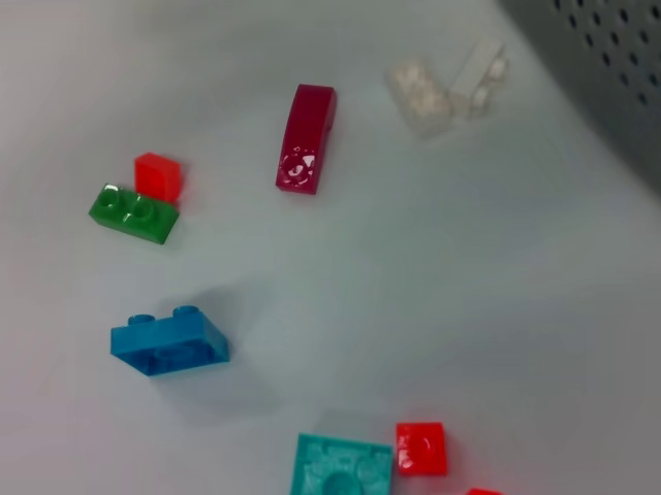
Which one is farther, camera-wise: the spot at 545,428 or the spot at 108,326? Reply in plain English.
For the spot at 545,428 versus the spot at 108,326, the deeper object is the spot at 108,326.
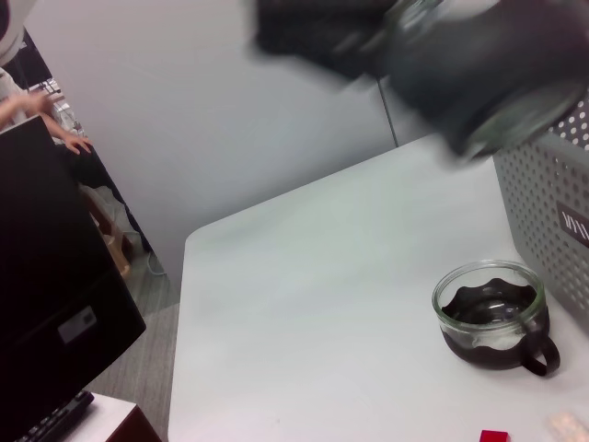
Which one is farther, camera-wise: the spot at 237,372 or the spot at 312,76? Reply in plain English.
For the spot at 237,372 versus the spot at 312,76, the deeper object is the spot at 312,76.
